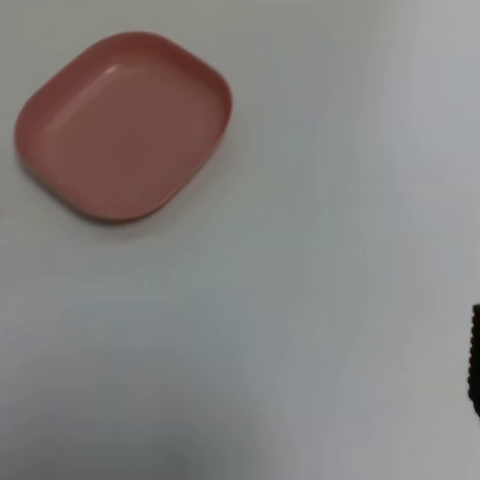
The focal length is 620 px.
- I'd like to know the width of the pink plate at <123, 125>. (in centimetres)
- 14.7 cm.
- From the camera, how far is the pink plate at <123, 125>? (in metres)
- 0.452 m.
